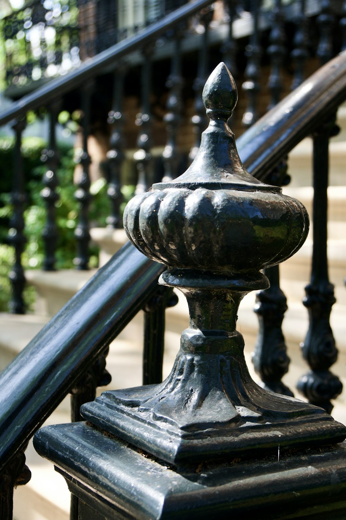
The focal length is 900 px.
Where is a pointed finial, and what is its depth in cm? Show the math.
Pixel: (220, 93)
Edges: (219, 118), (221, 61)
Apparent size = √((221 − 219)² + (118 − 61)²) = 57 px
Actual size ≈ 6.0 cm
Distance from the camera = focal length × actual size / apparent size = 900 × 6.0 / 57 = 94.7 cm
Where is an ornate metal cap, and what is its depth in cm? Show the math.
Pixel: (216, 211)
Edges: (214, 286), (222, 63)
Apparent size = √((222 − 214)² + (286 − 63)²) = 223 px
Actual size ≈ 22.3 cm
Distance from the camera = focal length × actual size / apparent size = 900 × 22.3 / 223 = 90.0 cm
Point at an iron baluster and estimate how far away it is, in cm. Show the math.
Pixel: (320, 288)
Edges: (320, 404), (322, 126)
Apparent size = √((322 − 320)² + (404 − 126)²) = 278 px
Actual size ≈ 44.1 cm
Distance from the camera = focal length × actual size / apparent size = 900 × 44.1 / 278 = 142.8 cm
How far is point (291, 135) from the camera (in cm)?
132.5
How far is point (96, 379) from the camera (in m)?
1.17
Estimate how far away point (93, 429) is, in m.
0.95
